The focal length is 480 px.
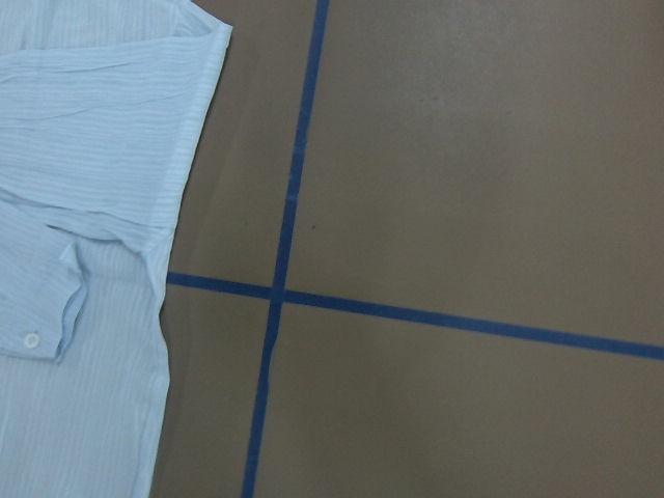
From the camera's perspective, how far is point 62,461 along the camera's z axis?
38.7 centimetres

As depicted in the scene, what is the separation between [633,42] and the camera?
0.358m

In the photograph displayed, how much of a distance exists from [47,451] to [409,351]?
304 millimetres

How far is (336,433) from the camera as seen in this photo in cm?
36.7

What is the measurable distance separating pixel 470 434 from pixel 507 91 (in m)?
0.260

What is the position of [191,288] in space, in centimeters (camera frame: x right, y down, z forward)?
(-11.4, 3.3, 38.4)

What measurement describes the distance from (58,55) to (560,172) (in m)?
0.418

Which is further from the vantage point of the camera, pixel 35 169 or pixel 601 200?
pixel 35 169

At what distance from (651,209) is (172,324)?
14.74 inches

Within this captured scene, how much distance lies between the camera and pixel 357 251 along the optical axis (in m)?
0.372

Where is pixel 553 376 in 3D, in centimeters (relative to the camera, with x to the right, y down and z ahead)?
(16.2, 9.5, 35.3)

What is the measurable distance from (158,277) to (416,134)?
0.756 feet

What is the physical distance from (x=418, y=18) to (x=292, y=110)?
122 mm

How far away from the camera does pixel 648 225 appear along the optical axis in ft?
1.152

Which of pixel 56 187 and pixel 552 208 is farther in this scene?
pixel 56 187

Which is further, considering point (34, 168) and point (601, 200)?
point (34, 168)

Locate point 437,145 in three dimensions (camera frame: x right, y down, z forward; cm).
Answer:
(8.0, -7.9, 36.9)

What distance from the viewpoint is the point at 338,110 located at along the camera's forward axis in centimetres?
37.8

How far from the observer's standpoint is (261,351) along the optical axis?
376 millimetres

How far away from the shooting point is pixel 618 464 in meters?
0.347

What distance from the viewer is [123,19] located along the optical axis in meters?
0.398
